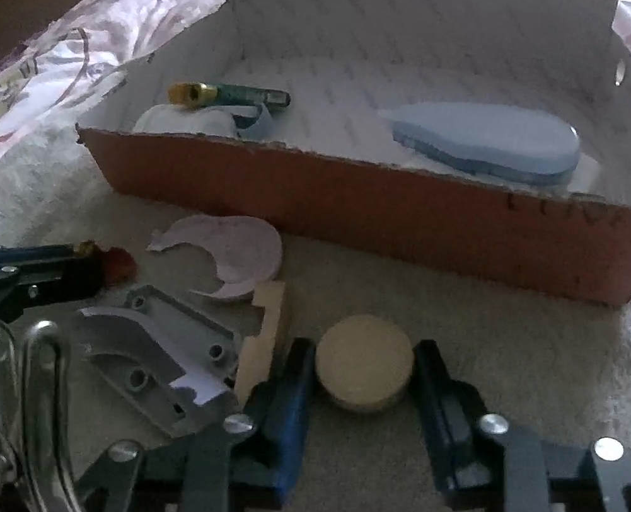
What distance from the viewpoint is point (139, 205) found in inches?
7.82

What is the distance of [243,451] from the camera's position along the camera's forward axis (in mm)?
75

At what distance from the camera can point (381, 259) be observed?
0.150 meters

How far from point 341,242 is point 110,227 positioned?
0.132m

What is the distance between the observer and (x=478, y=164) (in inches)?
5.14

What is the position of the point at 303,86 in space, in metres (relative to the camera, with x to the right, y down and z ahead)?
(-0.010, -0.114, 0.243)

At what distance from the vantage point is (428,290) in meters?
0.139

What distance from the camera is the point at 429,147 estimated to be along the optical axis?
142 millimetres

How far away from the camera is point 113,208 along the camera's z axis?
203 mm

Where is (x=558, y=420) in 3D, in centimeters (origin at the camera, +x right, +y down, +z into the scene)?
(7.8, 5.5, 10.1)

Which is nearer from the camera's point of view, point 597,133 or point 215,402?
point 215,402

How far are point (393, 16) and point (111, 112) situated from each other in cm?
19.1

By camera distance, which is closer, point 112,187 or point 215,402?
point 215,402

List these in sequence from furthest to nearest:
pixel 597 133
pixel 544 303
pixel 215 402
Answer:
pixel 597 133
pixel 544 303
pixel 215 402

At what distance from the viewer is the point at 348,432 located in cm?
11.4

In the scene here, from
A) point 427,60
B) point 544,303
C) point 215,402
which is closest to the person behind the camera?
point 215,402

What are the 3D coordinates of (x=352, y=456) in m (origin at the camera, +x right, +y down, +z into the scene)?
(0.010, 0.063, 0.109)

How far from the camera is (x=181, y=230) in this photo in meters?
0.177

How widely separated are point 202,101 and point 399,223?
0.347ft

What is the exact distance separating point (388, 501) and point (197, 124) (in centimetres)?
16.7

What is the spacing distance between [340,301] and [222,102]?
0.109 meters

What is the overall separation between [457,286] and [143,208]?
0.163 m

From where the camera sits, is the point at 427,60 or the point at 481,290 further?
the point at 427,60
